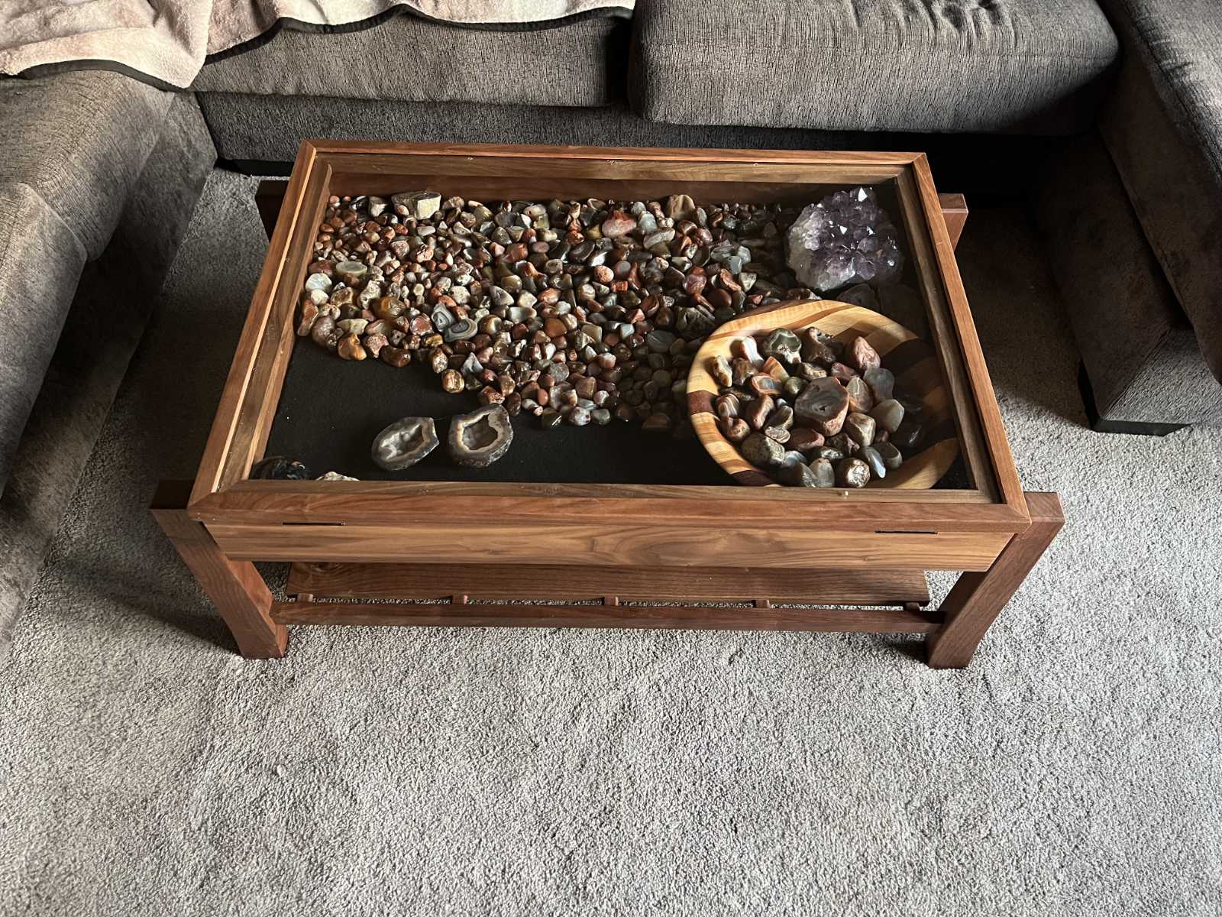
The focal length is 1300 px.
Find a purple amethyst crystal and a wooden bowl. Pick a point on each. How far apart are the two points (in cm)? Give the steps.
Purple amethyst crystal: pixel (845, 242), depth ≈ 188.9 cm
Wooden bowl: pixel (845, 329), depth ≈ 181.7 cm
Gap in the image plane ≈ 13.3 cm
Depth gap = 188.9 − 181.7 = 7.2 cm
Distance = √(gap in the image plane² + depth gap²) = √(13.3² + 7.2²) = 15.1 cm
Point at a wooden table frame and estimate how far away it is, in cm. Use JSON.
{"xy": [605, 520], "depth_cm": 161.1}
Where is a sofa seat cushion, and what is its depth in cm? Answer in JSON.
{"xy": [434, 65], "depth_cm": 230.7}
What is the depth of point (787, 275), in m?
1.90
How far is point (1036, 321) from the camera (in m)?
2.42
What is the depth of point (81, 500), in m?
2.09
